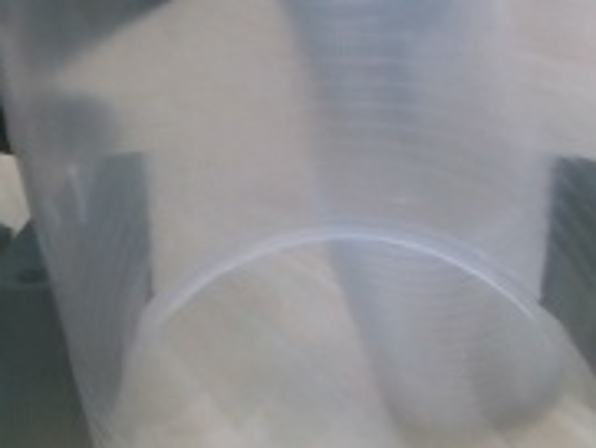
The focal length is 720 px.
How far away does the spot at (110, 403) sit from the point where this was shot? [centimetres] Roughly is fine.
=> 7
Length of the straight line joining the spot at (548, 406) and the spot at (18, 268)? [centimetres] Roughly is fine.
=> 6
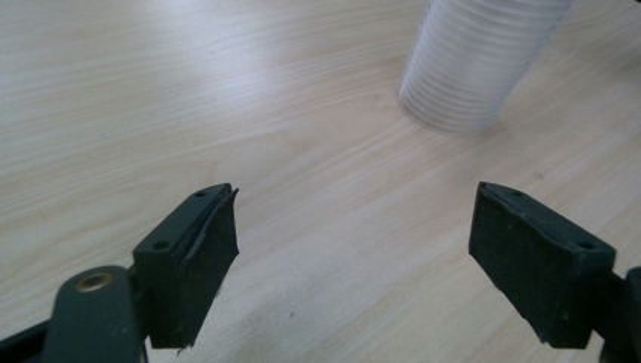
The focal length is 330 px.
How far away does the spot at (186, 109) sit from the point where this was shot? [centimetres] Roughly is fine.
=> 21
Length of the straight line joining the spot at (186, 109) and the spot at (306, 73)? [centimetres] Roughly is fine.
=> 9
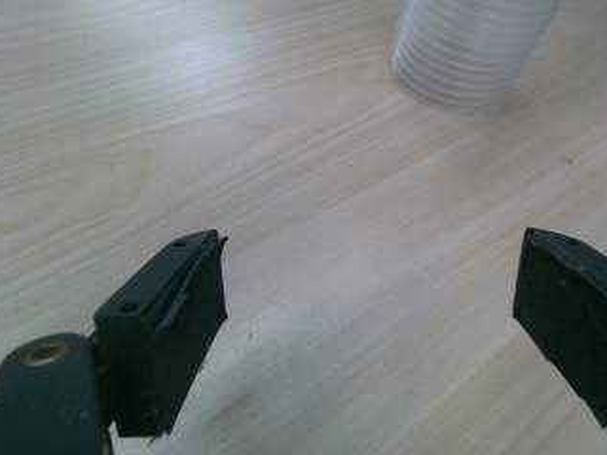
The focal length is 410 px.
How far away does the spot at (513, 277) sit from the point where this was shot? [centimetres] Roughly is fine.
=> 16
Length of the straight line joining the spot at (147, 182) and the spot at (404, 364)? [centimetres] Roughly is fine.
=> 12
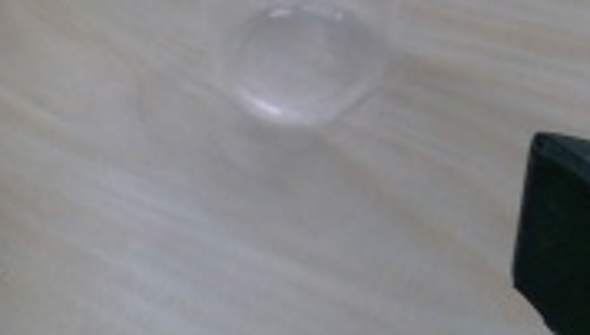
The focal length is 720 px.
How far away does the spot at (240, 134) sit from the point where this was shot? [centimetres] Roughly is fine.
=> 20
Length of the straight line joining the spot at (548, 97) and the spot at (445, 140)? [centimetres] Roughly is fine.
=> 3
